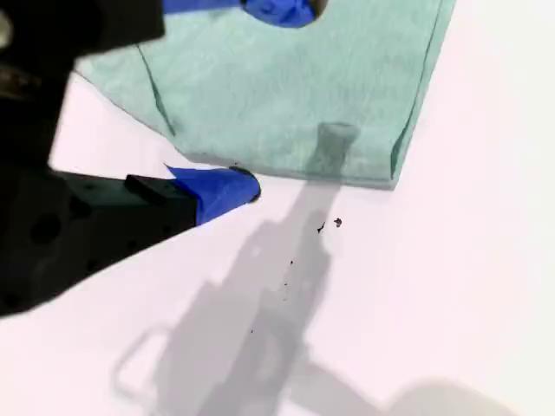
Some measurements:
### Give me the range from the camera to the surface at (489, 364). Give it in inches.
4.3 in

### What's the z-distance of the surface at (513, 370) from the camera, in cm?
10.7 cm

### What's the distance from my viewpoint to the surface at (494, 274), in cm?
11.6 cm

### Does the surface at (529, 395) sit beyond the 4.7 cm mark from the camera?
Yes

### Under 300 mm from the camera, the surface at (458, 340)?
Yes

